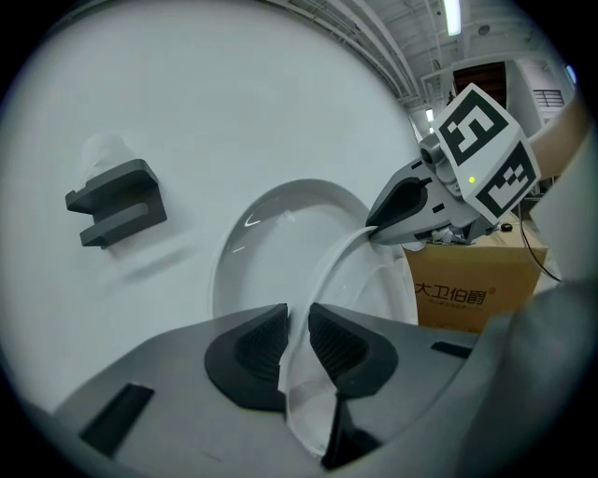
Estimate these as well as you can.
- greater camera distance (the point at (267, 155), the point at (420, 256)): The point at (420, 256)
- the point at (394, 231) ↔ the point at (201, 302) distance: 15 in
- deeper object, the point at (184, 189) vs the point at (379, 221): The point at (184, 189)
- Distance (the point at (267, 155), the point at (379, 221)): 13 in
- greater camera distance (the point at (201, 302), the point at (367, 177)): The point at (367, 177)
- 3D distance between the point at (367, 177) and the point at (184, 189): 29 in
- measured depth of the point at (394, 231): 6 in
